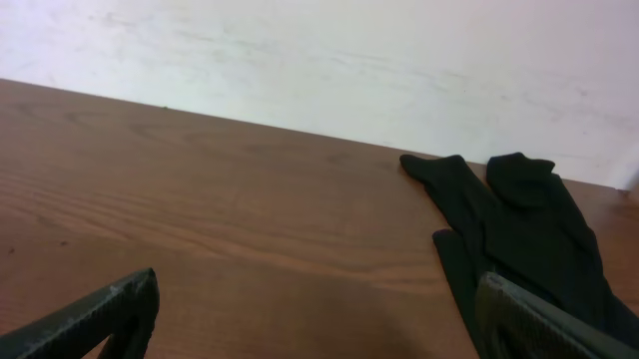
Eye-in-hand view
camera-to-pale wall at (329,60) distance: 539 millimeters
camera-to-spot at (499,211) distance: 444 millimeters
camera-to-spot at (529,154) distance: 585 millimeters
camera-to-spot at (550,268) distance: 362 millimeters
